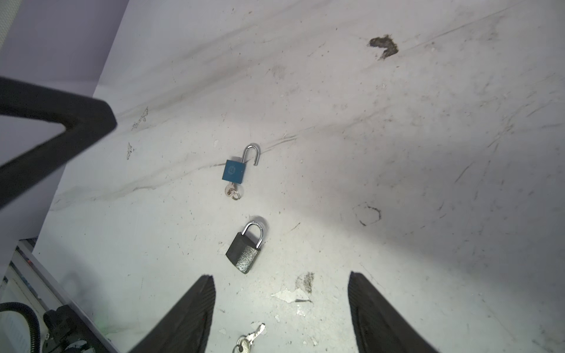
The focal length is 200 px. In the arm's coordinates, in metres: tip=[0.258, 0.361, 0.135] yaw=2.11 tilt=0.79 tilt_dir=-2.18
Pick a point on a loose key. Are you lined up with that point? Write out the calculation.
Loose key: pixel (247, 339)
Spot straight below the gripper: (321, 251)
Error right in the picture ≈ -0.083 m
Error up in the picture ≈ -0.084 m
Picture right, in the arm's axes = (cos(yaw), sin(yaw)) = (cos(2.11), sin(2.11)) = (-0.513, 0.858)
Picture up, in the arm's axes = (-sin(yaw), cos(yaw)) = (-0.858, -0.513)
Move = error right · picture right + error up · picture up = -0.083 · (-0.513, 0.858) + (-0.084) · (-0.858, -0.513) = (0.115, -0.028) m
Goal = tip + move = (0.258, 0.361) + (0.115, -0.028) = (0.373, 0.333) m
Length of the move = √(0.115² + (-0.028)²) = 0.118 m
Lined up (within 0.02 m)? 0.118 ≥ 0.02, so no
